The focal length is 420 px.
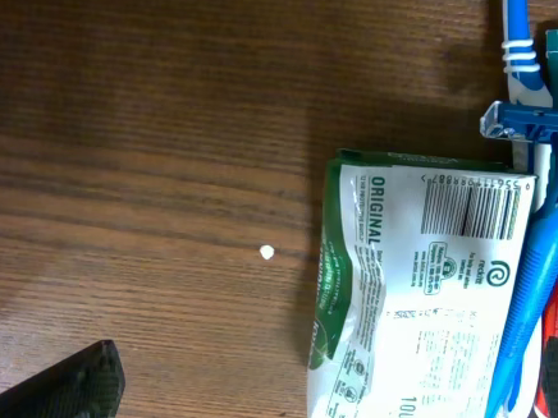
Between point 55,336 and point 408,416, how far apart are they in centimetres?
13.1

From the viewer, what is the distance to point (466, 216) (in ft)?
0.347

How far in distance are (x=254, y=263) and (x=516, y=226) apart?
0.277 feet

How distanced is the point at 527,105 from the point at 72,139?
0.467ft

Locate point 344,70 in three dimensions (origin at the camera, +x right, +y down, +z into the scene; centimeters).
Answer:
(2.1, -4.3, 12.8)

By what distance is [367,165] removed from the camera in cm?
10.7

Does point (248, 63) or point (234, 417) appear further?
point (234, 417)

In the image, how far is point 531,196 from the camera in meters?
0.104

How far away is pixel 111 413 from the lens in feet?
0.312

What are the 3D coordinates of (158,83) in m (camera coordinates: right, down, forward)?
(-0.038, -0.040, 0.136)

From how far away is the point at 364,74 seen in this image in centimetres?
12.7

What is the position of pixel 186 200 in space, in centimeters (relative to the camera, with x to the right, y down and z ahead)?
(-3.1, -0.3, 14.4)

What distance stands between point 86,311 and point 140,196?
0.050 metres

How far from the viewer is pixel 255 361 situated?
0.157 metres

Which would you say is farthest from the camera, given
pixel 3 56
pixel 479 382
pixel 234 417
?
pixel 234 417

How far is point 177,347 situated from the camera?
0.522 feet

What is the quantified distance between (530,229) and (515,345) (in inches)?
1.53

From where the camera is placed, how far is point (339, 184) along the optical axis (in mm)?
110

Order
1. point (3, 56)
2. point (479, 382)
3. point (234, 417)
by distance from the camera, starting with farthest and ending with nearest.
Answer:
point (234, 417), point (3, 56), point (479, 382)

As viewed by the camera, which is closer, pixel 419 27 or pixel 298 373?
pixel 419 27

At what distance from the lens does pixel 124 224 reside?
0.149 meters

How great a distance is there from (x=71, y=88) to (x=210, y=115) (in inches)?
1.79
